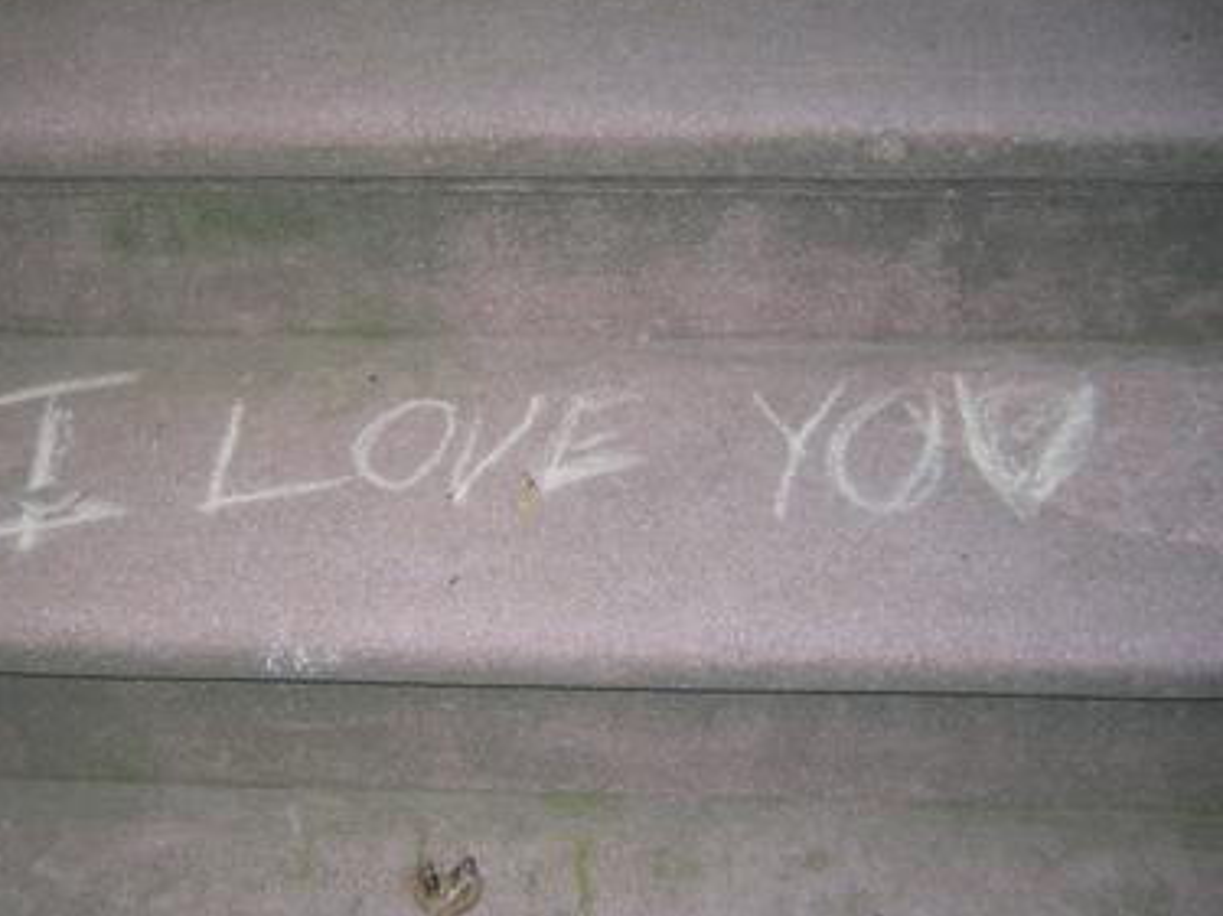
The distance between the lens and the chalk heart is eighty-six centimetres.
Looking through the camera, the word you is about eighty-seven centimetres away.
Seen from the camera, the surface at (706, 448) lies at a depth of eighty-seven centimetres.
